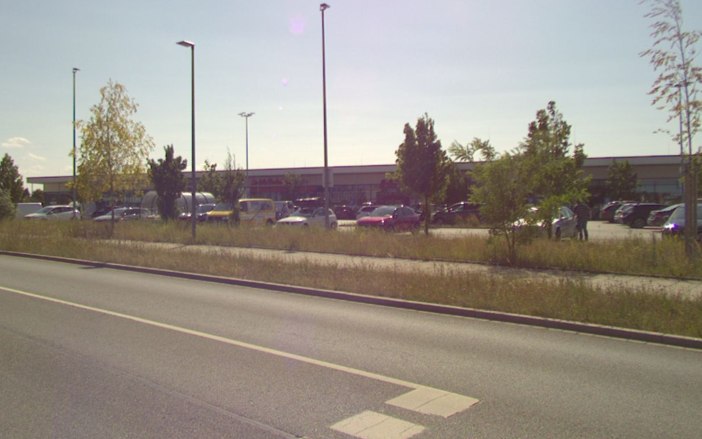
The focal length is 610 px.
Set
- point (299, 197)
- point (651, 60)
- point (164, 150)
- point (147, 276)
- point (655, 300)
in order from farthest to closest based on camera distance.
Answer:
point (299, 197)
point (164, 150)
point (651, 60)
point (147, 276)
point (655, 300)

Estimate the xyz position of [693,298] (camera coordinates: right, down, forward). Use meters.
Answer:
(4.90, 1.09, 9.80)

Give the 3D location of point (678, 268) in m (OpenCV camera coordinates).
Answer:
(6.40, 0.92, 13.33)

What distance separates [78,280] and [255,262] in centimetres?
420

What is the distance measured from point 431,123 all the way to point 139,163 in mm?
13543

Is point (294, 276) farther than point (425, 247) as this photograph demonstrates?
No

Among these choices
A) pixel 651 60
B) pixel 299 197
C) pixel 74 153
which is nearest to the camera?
pixel 651 60

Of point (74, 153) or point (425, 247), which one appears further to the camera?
point (74, 153)

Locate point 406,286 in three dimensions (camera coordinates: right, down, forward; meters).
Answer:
(0.92, 1.12, 10.94)

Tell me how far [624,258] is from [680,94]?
4339mm

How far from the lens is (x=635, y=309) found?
8280 millimetres

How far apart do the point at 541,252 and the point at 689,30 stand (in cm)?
573

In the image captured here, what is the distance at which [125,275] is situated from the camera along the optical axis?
13053mm

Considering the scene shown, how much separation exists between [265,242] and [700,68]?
40.6 ft

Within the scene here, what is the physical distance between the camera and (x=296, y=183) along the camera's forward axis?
74.6 meters

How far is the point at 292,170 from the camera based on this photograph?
75.7 meters

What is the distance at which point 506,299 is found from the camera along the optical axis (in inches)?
380

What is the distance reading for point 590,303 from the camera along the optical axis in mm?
8989

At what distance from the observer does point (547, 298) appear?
8.72 meters

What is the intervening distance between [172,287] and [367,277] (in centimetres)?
368

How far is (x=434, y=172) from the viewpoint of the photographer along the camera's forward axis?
24482 mm

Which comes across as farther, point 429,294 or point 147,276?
point 147,276

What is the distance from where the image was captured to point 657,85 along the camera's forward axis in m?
14.9
